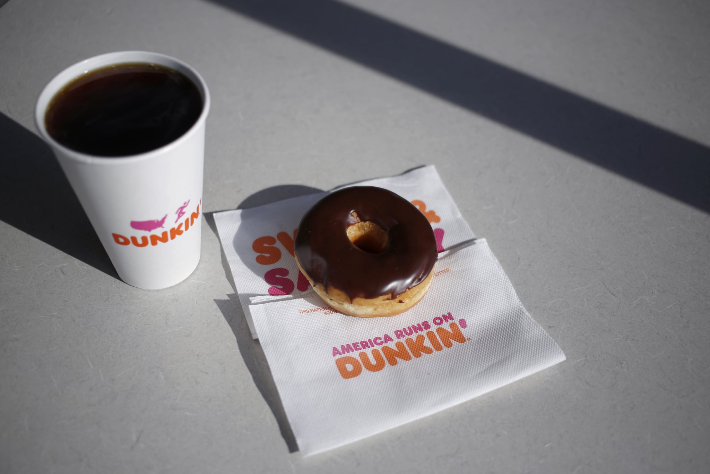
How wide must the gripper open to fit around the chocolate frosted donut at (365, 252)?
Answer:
Probably around 79 mm.
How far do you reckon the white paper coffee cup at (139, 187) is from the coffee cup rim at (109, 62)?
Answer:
It comes to 75 mm.
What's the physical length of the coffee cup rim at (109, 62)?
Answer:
About 89 mm, I think.
